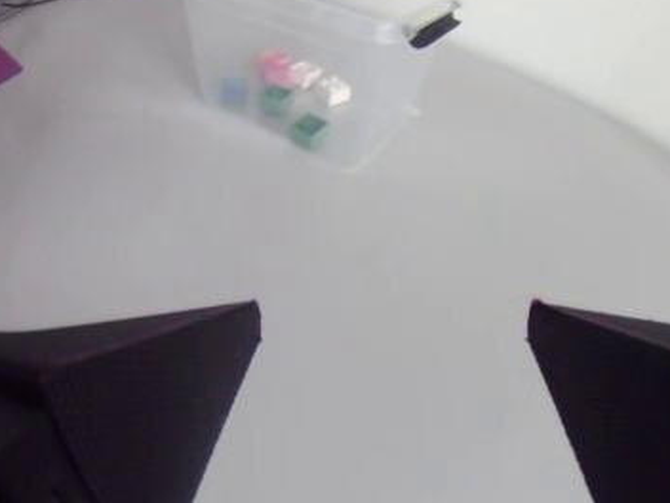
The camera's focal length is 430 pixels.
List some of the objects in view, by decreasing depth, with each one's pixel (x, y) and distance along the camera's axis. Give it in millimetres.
1. blue block: [235, 92]; 453 mm
2. green block: [311, 130]; 437 mm
3. green block: [276, 101]; 432 mm
4. pink block: [275, 67]; 400 mm
5. white block: [303, 75]; 389 mm
6. white block: [334, 90]; 386 mm

